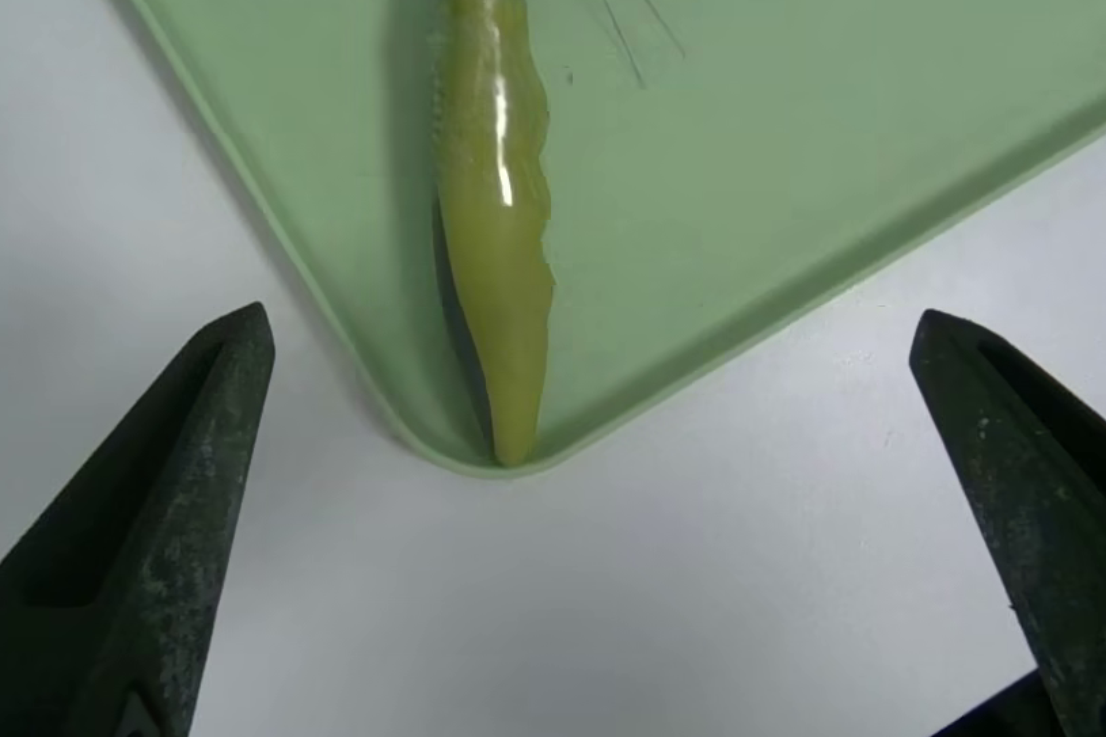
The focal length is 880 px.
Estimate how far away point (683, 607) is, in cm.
25.7
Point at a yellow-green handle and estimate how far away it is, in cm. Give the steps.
Pixel: (491, 227)
Opposite edges: (444, 228), (544, 225)
Size in pixels = sqrt((544 - 444)^2 + (228 - 225)^2) = 100 px
Physical size: about 2.5 cm
Distance from the camera = focal length * physical size / size in pixels = 880 * 2.5 / 100 = 22.0 cm
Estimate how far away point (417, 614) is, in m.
0.249
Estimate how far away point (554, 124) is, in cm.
23.8
